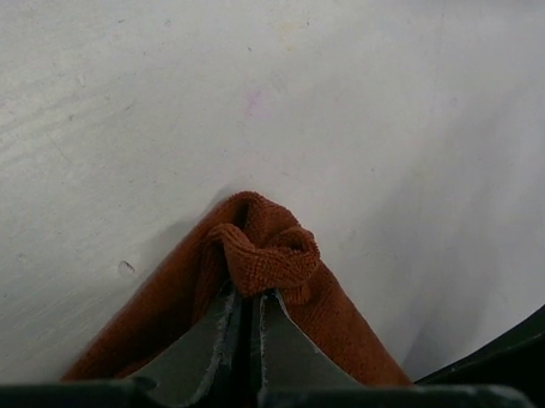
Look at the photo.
- Which is nearer in depth, the point at (1,267) or the point at (307,322)? Answer in a sentence.
- The nearer one is the point at (1,267).
- Is it the case that the point at (210,58) lies farther from the camera than the point at (409,201)? Answer yes or no.
- No
- What's farther from the viewpoint: the point at (376,54) or the point at (165,304)? Answer in a sentence.
- My answer is the point at (376,54).
- Say how far the point at (307,322) is from the point at (409,201). Tell me briefly.
- Estimated: 97 mm.
- Would you say the point at (123,261) sits under 200 mm away from the camera? Answer yes or no.
- Yes
